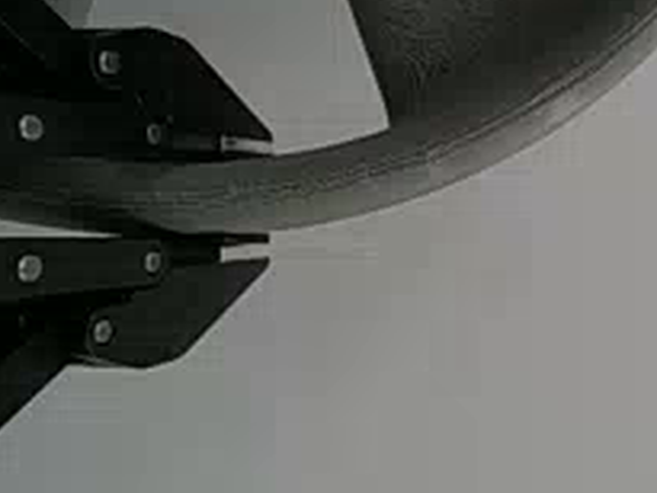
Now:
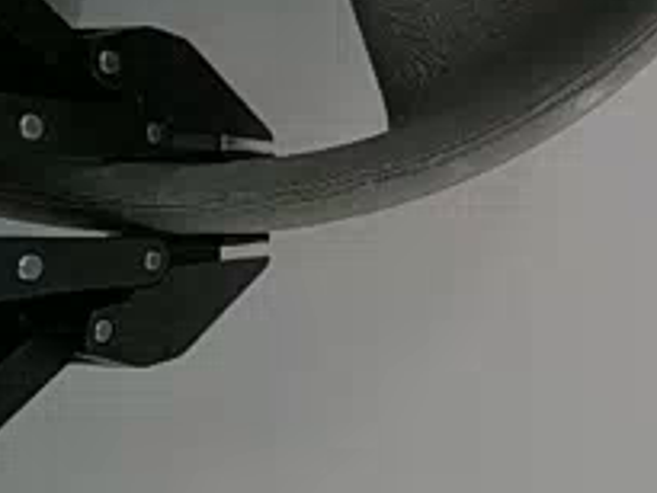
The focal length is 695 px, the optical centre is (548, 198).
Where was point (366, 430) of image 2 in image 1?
[330, 394]
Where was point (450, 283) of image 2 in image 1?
[408, 273]
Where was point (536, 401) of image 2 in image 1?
[477, 379]
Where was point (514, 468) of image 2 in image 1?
[454, 433]
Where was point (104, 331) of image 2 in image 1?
on the gripper
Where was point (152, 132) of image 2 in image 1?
on the gripper
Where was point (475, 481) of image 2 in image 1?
[421, 442]
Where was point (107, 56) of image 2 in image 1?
on the gripper
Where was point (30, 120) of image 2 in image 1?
on the gripper
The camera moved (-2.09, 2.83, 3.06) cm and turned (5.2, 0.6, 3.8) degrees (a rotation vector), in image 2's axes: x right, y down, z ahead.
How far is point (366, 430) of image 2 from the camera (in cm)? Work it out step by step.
In image 1: (330, 394)
Lens distortion: small
Corrected for the turn = (330, 394) rotated by (-5.2, -0.6, -3.8) degrees = (331, 480)
Parallax in y = 480 - 430 = 50 px
Pixels from centre = 480 - 198 = 282 px
Depth = (focal length * move down - pixels from centre * move ahead) / parallax = (695 * 2.83 - 282 * 3.06) / 50 = (1966.85 - 862.92) / 50 = 1103.93 / 50 = 22.1 cm
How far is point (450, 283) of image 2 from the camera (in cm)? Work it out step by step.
In image 1: (408, 273)
Lens distortion: small
Corrected for the turn = (408, 273) rotated by (-5.2, -0.6, -3.8) degrees = (406, 347)
Parallax in y = 347 - 283 = 64 px
Pixels from centre = 347 - 198 = 149 px
Depth = (focal length * move down - pixels from centre * move ahead) / parallax = (695 * 2.83 - 149 * 3.06) / 64 = (1966.85 - 455.94) / 64 = 1510.91 / 64 = 23.6 cm
